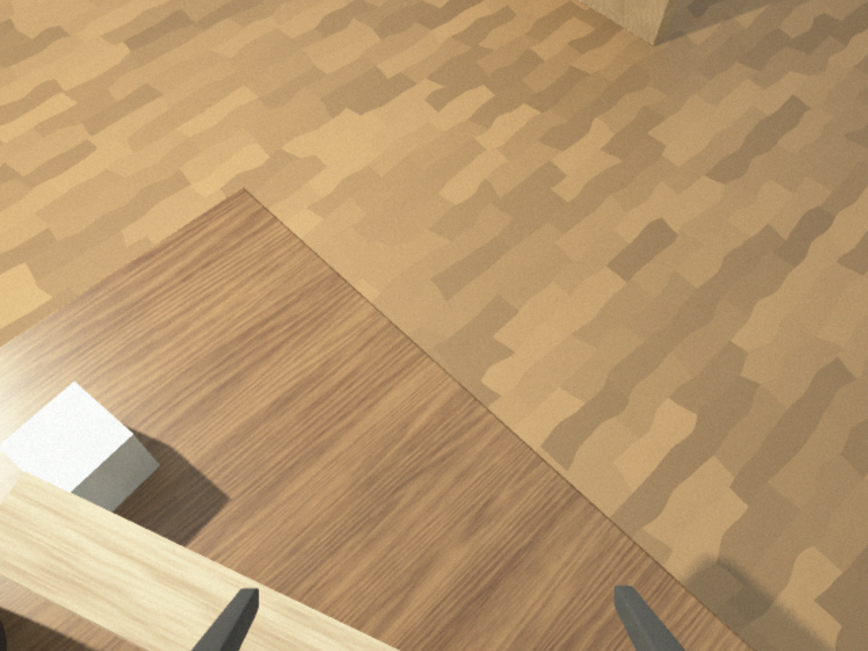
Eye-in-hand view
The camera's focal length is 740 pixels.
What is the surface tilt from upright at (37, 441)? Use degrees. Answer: 90
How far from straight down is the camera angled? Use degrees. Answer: 30
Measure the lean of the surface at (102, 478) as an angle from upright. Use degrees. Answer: 0
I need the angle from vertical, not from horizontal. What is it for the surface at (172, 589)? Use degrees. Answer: 90
